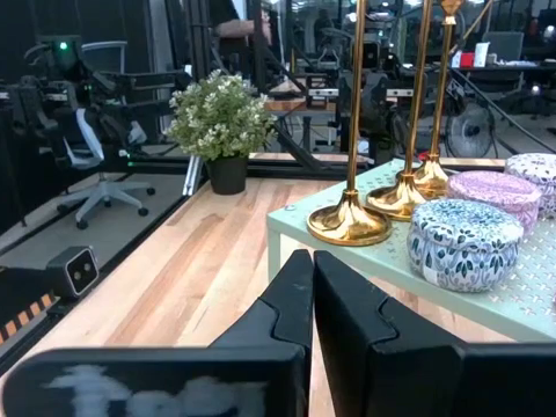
Give me the range from the camera to the point at column 60, row 199. Answer in a sentence.
Answer: The point at column 60, row 199 appears at a camera distance of 282.9cm.
How far away from the viewer does the point at column 279, row 304 sit? Answer in a sentence.
Answer: The estimated depth of the point at column 279, row 304 from the camera is 7.2cm.
Tell me the distance from the viewpoint to the point at column 503, row 363. Answer in a sentence.
Answer: From the viewpoint of this photo, the point at column 503, row 363 is 3.4cm away.
Is the point at column 246, row 217 farther from the camera than the point at column 99, row 342, or is it the other way around? Answer in a sentence.
Answer: Depth comparison of the point at column 246, row 217 and the point at column 99, row 342: the farther is the point at column 246, row 217.
how far away is the point at column 168, row 338 from the camera in this shot
Answer in a sentence.
Answer: Along the camera's viewing axis, the point at column 168, row 338 is 38.2cm out.
